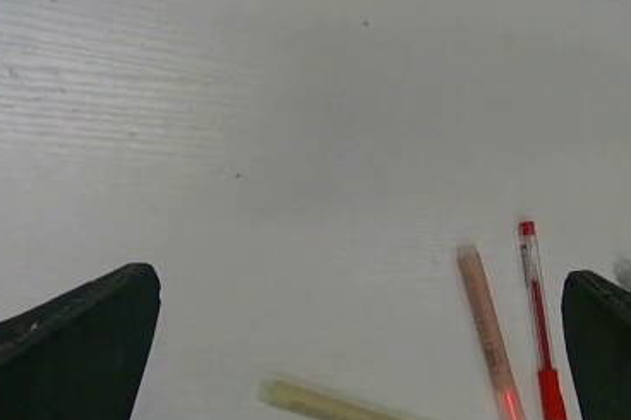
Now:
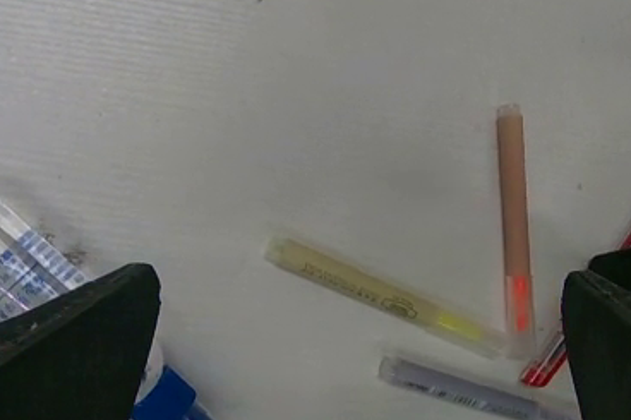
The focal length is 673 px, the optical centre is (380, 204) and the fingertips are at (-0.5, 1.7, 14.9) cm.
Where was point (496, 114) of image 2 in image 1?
[456, 253]
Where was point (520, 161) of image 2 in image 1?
[480, 290]
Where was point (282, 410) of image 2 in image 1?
out of view
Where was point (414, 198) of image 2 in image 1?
[386, 331]
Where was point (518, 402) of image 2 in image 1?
out of view
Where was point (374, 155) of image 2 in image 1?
[348, 297]
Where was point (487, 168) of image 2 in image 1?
[452, 299]
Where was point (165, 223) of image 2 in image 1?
[168, 376]
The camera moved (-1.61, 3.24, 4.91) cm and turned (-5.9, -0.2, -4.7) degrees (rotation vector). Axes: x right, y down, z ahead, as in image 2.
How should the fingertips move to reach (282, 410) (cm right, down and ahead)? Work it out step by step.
Same point in image 1: out of view, so can't triangulate
Depth ≈ 28.4 cm
Right of the camera = (x − centre x) × depth ÷ focal length = (282 − 380) × 28.4 ÷ 673 = -4.1 cm
Down from the camera = (y − centre y) × depth ÷ focal length = (410 − 204) × 28.4 ÷ 673 = 8.7 cm
Offset = (right, down, depth) − fingertips = (-4.1, 8.7, 28.4) − (-0.5, 1.7, 14.9) = (-3.6, 7.0, 13.5) cm
Is that point where the fingertips would close? no
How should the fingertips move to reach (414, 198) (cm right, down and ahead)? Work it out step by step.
Same point in image 1: (386, 331)
Lens distortion: small
Without the rotation = (386, 331) rotated by (5.9, 0.2, 4.7) degrees = (381, 261)
Shift in y = 261 − 198 = 63 px
Pixels from centre = 261 − 204 = 57 px
Depth = (focal length × move down − pixels from centre × move ahead) ÷ shift = (673 × 3.24 − 57 × 4.91) ÷ 63 = (2180.52 − 279.87) ÷ 63 = 1900.65 ÷ 63 = 30.2 cm
Right of the camera = (x − centre x) × depth ÷ focal length = (414 − 380) × 30.2 ÷ 673 = 1.5 cm
Down from the camera = (y − centre y) × depth ÷ focal length = (198 − 204) × 30.2 ÷ 673 = -0.3 cm
Offset = (right, down, depth) − fingertips = (1.5, -0.3, 30.2) − (-0.5, 1.7, 14.9) = (2.0, -2.0, 15.3) cm
Is that point where the fingertips would close? no
